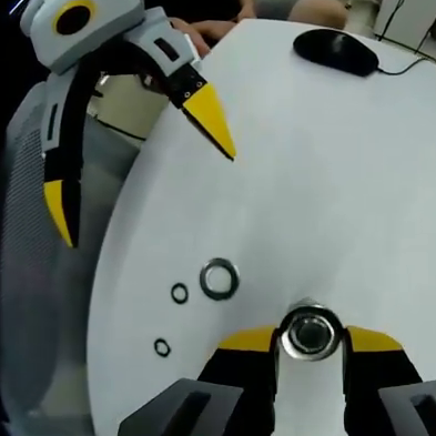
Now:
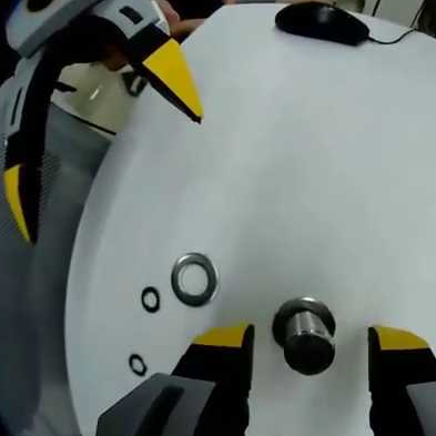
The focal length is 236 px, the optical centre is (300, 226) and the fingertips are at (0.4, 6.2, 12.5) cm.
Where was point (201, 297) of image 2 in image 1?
[225, 294]
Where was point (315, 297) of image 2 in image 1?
[321, 300]
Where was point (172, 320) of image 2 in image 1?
[198, 310]
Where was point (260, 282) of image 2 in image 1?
[274, 283]
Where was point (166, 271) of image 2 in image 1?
[195, 271]
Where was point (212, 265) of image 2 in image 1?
[235, 269]
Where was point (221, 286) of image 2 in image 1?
[242, 285]
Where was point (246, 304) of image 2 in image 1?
[263, 300]
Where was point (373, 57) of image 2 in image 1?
[381, 87]
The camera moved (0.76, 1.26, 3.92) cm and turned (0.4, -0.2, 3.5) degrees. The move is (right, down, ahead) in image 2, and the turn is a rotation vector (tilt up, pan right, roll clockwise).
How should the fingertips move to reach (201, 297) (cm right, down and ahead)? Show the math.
In image 1: (225, 294)
Lens distortion: too large to triangulate
Estimated depth ≈ 13.9 cm
Right of the camera ≈ -6.4 cm
Down from the camera ≈ 4.7 cm
Offset = (right, down, depth) − fingertips = (-6.4, 4.7, 13.9) − (0.4, 6.2, 12.5) = (-6.8, -1.5, 1.4) cm
Between the fingers? no
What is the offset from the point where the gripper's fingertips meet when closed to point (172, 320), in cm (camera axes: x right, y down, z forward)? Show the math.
In image 1: (198, 310)
Lens distortion: too large to triangulate
Estimated depth ≈ 13.4 cm
Right of the camera ≈ -8.7 cm
Down from the camera ≈ 6.4 cm
Offset = (right, down, depth) − fingertips = (-8.7, 6.4, 13.4) − (0.4, 6.2, 12.5) = (-9.1, 0.2, 0.9) cm
Between the fingers? no
